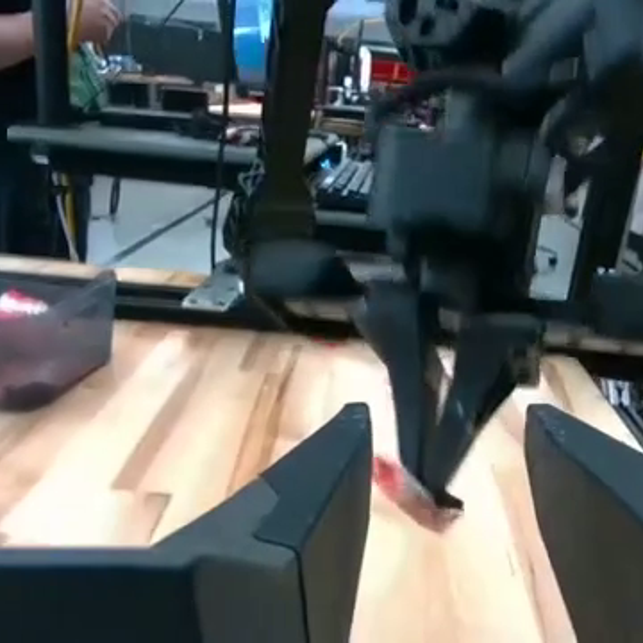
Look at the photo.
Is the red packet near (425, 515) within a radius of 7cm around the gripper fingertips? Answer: no
